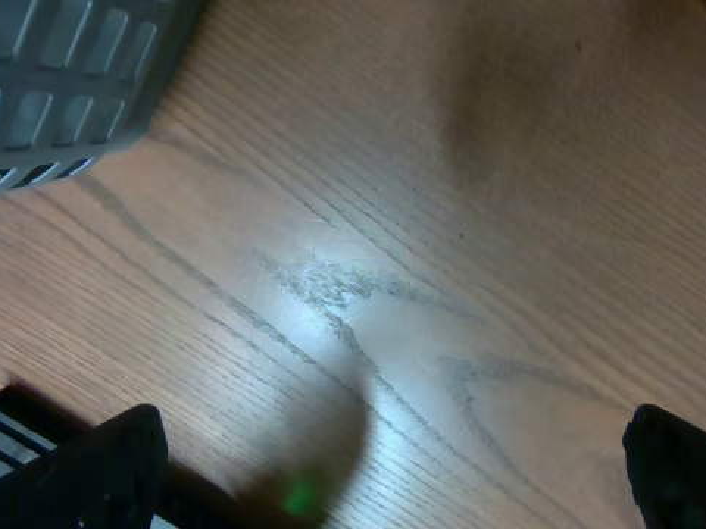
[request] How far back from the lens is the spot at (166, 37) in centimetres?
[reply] 22.6cm
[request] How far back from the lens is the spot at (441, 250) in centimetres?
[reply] 25.4cm
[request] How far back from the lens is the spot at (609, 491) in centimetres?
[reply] 26.6cm
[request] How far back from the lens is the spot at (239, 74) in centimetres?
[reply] 25.4cm
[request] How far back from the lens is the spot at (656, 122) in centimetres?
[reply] 22.1cm
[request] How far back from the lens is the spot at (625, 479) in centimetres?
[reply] 26.2cm
